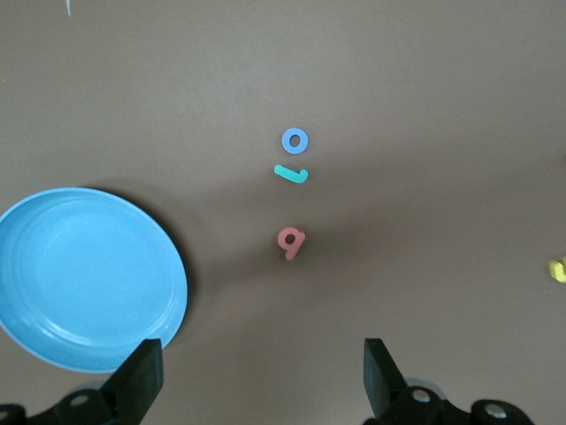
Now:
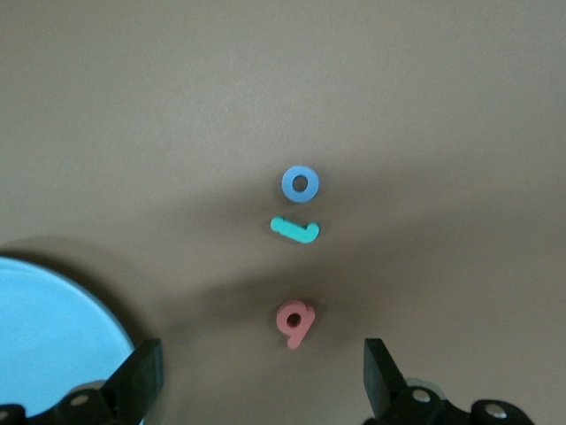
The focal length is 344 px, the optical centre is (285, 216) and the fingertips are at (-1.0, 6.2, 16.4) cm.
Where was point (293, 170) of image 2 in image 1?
[290, 131]
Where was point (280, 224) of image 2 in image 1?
[281, 169]
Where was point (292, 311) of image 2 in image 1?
[289, 232]
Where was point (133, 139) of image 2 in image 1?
[178, 108]
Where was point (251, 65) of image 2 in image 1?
[261, 56]
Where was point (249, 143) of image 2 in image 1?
[259, 112]
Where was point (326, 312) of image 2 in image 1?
[314, 235]
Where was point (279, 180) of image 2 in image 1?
[280, 138]
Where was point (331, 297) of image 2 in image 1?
[317, 225]
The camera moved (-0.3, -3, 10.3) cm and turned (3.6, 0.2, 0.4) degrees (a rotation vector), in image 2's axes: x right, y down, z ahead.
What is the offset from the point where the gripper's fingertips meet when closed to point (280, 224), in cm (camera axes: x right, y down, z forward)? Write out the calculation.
Same point in image 1: (281, 169)
Lens distortion: small
Corrected for the turn = (281, 169) rotated by (-3.6, -0.2, -0.4) degrees = (280, 191)
Shift in y = 191 − 224 = -33 px
Pixels from centre = 191 − 216 = -25 px
Depth = (focal length × move down − pixels from centre × move ahead) ÷ shift = (344 × (-3) − (-25) × 10.3) ÷ (-33) = (-1032 − (-257.5)) ÷ (-33) = -774.5 ÷ (-33) = 23.5 cm
Right of the camera = (x − centre x) × depth ÷ focal length = (280 − 285) × 23.5 ÷ 344 = -0.3 cm
Down from the camera = (y − centre y) × depth ÷ focal length = (224 − 216) × 23.5 ÷ 344 = 0.5 cm
From the fingertips = (right, down, depth) − fingertips = (-0.3, 0.5, 23.5) − (-1.0, 6.2, 16.4) = (0.7, -5.7, 7.1) cm
Is that point where the fingertips would close? no
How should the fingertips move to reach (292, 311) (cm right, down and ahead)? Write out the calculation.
Same point in image 1: (289, 232)
Lens distortion: small
Corrected for the turn = (289, 232) rotated by (-3.6, -0.2, -0.4) degrees = (288, 254)
Shift in y = 254 − 311 = -57 px
Pixels from centre = 254 − 216 = 38 px
Depth = (focal length × move down − pixels from centre × move ahead) ÷ shift = (344 × (-3) − 38 × 10.3) ÷ (-57) = (-1032 − 391.4) ÷ (-57) = -1423.4 ÷ (-57) = 25.0 cm
Right of the camera = (x − centre x) × depth ÷ focal length = (292 − 285) × 25.0 ÷ 344 = 0.5 cm
Down from the camera = (y − centre y) × depth ÷ focal length = (311 − 216) × 25.0 ÷ 344 = 6.9 cm
From the fingertips = (right, down, depth) − fingertips = (0.5, 6.9, 25.0) − (-1.0, 6.2, 16.4) = (1.5, 0.7, 8.6) cm
Is that point where the fingertips would close? no
